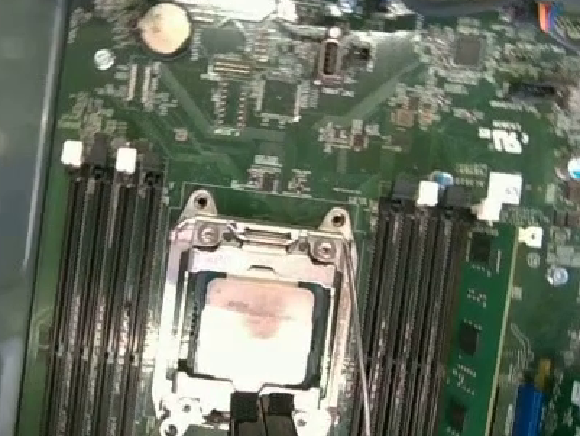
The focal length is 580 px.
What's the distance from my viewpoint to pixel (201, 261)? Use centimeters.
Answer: 22.4
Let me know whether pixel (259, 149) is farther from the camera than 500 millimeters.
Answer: No
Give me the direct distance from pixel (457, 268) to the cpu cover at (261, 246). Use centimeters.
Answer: 7.8
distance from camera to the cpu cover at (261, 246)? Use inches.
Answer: 8.9
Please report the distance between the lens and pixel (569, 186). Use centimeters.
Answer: 24.5
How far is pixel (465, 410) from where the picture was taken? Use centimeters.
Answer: 22.2
